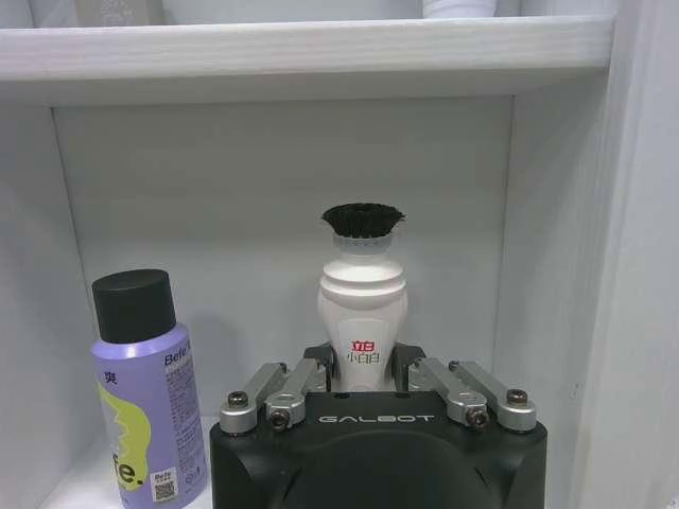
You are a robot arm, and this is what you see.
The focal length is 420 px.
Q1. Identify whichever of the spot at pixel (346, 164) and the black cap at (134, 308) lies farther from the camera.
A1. the spot at pixel (346, 164)

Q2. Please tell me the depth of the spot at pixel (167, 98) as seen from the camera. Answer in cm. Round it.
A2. 21 centimetres

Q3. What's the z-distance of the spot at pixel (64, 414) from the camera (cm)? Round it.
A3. 24 centimetres

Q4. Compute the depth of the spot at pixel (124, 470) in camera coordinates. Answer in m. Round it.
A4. 0.20 metres

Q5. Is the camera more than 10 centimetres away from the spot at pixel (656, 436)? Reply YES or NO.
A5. YES

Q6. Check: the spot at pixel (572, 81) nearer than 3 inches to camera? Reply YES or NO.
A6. NO

